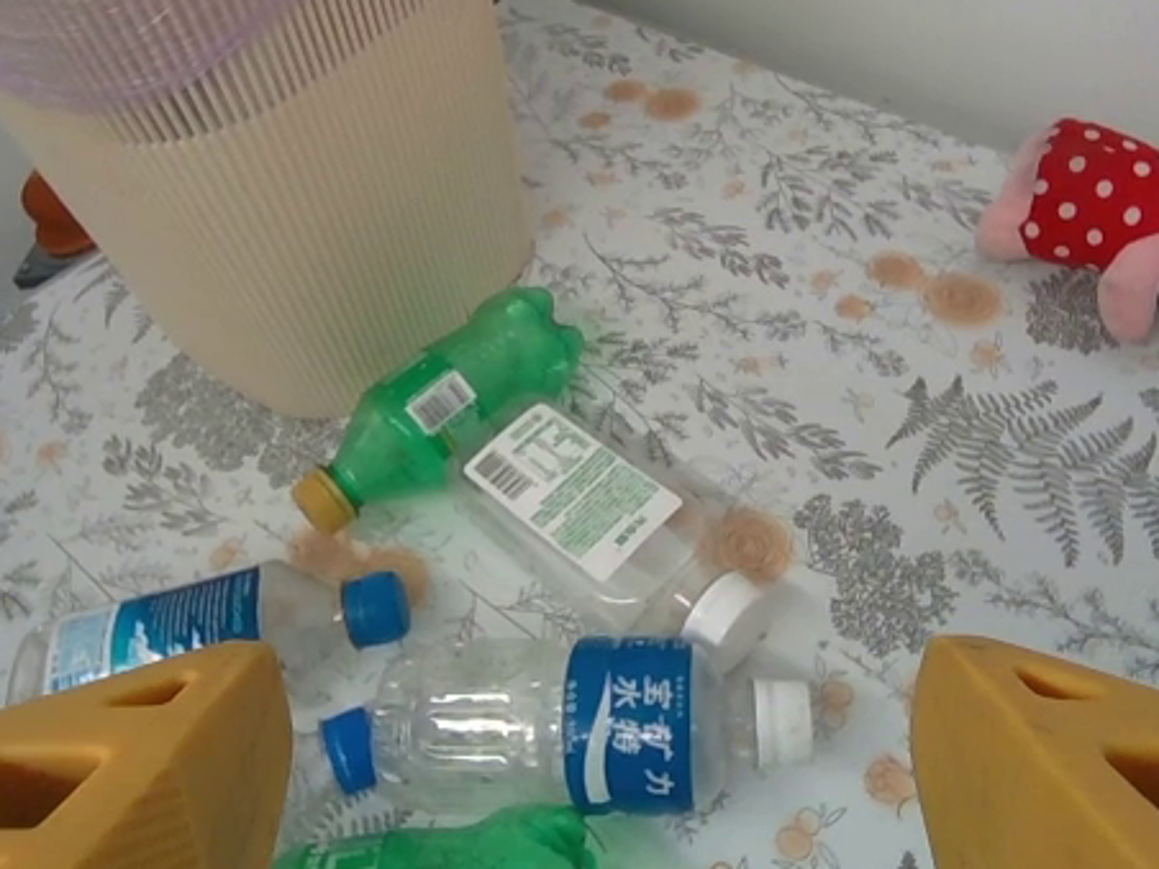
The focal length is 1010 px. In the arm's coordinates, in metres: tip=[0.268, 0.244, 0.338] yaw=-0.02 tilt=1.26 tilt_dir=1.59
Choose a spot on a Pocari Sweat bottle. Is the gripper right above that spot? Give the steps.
Pocari Sweat bottle: pixel (606, 724)
Spot straight below the gripper: below the picture
Error right in the picture ≈ -0.032 m
Error up in the picture ≈ 0.113 m
Picture right, in the arm's axes = (cos(yaw), sin(yaw)) = (cos(-0.02), sin(-0.02)) = (1.000, -0.020)
Picture up, in the arm's axes = (-sin(yaw), cos(yaw)) = (0.020, 1.000)
Move = error right × picture right + error up × picture up = -0.032 × (1.000, -0.020) + 0.113 × (0.020, 1.000) = (-0.030, 0.114) m
Target = tip + move = (0.268, 0.244) + (-0.030, 0.114) = (0.238, 0.358) m
Length of the move = √((-0.030)² + 0.114²) = 0.118 m
Lined up (within 0.02 m)? 0.118 ≥ 0.02, so no
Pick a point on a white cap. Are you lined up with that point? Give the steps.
White cap: pixel (783, 711)
Spot straight below the gripper: below the picture
Error right in the picture ≈ 0.031 m
Error up in the picture ≈ 0.121 m
Picture right, in the arm's axes = (cos(yaw), sin(yaw)) = (cos(-0.02), sin(-0.02)) = (1.000, -0.020)
Picture up, in the arm's axes = (-sin(yaw), cos(yaw)) = (0.020, 1.000)
Move = error right × picture right + error up × picture up = 0.031 × (1.000, -0.020) + 0.121 × (0.020, 1.000) = (0.033, 0.120) m
Target = tip + move = (0.268, 0.244) + (0.033, 0.120) = (0.301, 0.364) m
Length of the move = √(0.033² + 0.120²) = 0.124 m
Lined up (within 0.02 m)? 0.124 ≥ 0.02, so no
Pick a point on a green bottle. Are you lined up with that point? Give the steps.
Green bottle: pixel (429, 413)
Spot straight below the gripper: below the picture
Error right in the picture ≈ -0.115 m
Error up in the picture ≈ 0.269 m
Picture right, in the arm's axes = (cos(yaw), sin(yaw)) = (cos(-0.02), sin(-0.02)) = (1.000, -0.020)
Picture up, in the arm's axes = (-sin(yaw), cos(yaw)) = (0.020, 1.000)
Move = error right × picture right + error up × picture up = -0.115 × (1.000, -0.020) + 0.269 × (0.020, 1.000) = (-0.110, 0.271) m
Target = tip + move = (0.268, 0.244) + (-0.110, 0.271) = (0.158, 0.515) m
Length of the move = √((-0.110)² + 0.271²) = 0.292 m
Lined up (within 0.02 m)? 0.292 ≥ 0.02, so no
